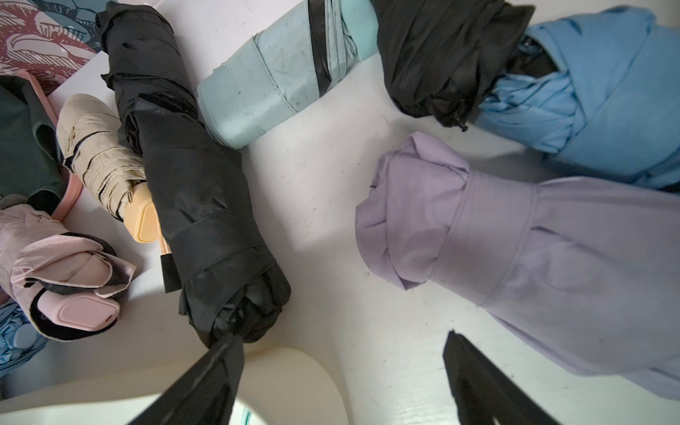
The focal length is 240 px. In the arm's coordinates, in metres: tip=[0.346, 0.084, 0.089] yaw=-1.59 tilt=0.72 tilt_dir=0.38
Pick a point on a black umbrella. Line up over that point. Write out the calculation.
Black umbrella: pixel (234, 284)
Where the gripper would land: (377, 308)
Offset right in the picture ≈ -0.080 m
Offset up in the picture ≈ 0.016 m
Picture right, in the arm's axes = (cos(yaw), sin(yaw)) = (cos(-1.59), sin(-1.59)) = (-0.019, -1.000)
Picture up, in the arm's axes = (-sin(yaw), cos(yaw)) = (1.000, -0.019)
Move = offset right × picture right + offset up × picture up = -0.080 × (-0.019, -1.000) + 0.016 × (1.000, -0.019) = (0.018, 0.080) m
Goal = tip + move = (0.346, 0.084) + (0.018, 0.080) = (0.364, 0.164) m
Distance to move = √(0.018² + 0.080²) = 0.082 m
Lined up already (within 0.02 m)? 0.082 ≥ 0.02, so no
